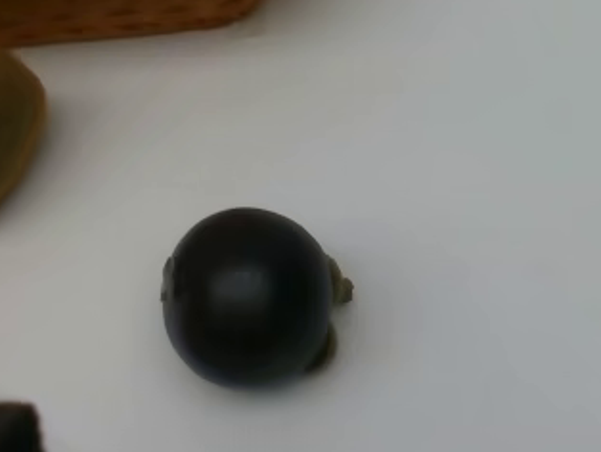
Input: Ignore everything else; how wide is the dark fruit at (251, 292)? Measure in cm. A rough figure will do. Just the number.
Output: 7
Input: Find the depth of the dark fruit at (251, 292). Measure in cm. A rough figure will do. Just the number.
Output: 39
